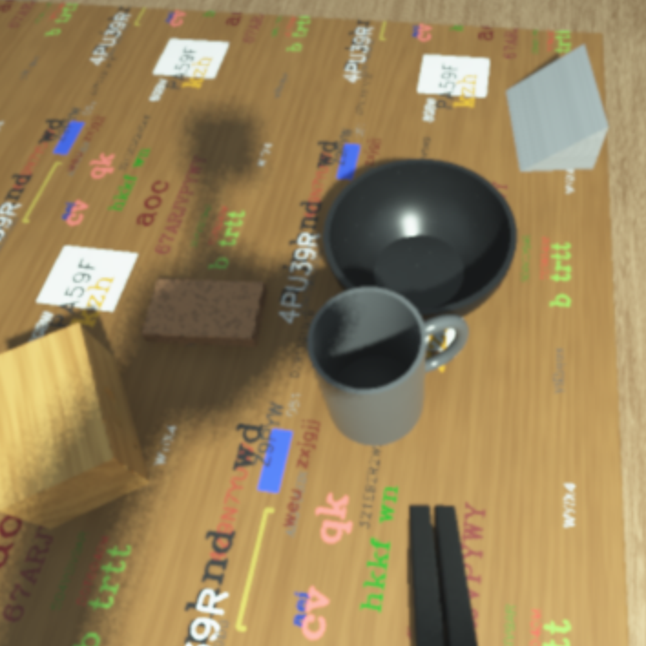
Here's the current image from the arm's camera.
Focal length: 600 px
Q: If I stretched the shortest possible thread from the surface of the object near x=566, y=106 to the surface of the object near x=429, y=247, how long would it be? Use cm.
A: About 8.7cm
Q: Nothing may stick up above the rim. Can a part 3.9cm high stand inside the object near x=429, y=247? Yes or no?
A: Yes
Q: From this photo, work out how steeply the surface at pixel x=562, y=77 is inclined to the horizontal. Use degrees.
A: About 37°
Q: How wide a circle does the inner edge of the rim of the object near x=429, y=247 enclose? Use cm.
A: About 14.0cm
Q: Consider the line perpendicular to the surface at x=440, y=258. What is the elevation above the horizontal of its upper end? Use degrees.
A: About 90°
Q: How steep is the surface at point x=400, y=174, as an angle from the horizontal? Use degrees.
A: About 81°
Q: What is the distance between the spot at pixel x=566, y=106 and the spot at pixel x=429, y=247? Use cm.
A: About 19.2cm
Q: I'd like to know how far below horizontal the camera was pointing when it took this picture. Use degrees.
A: About 61°
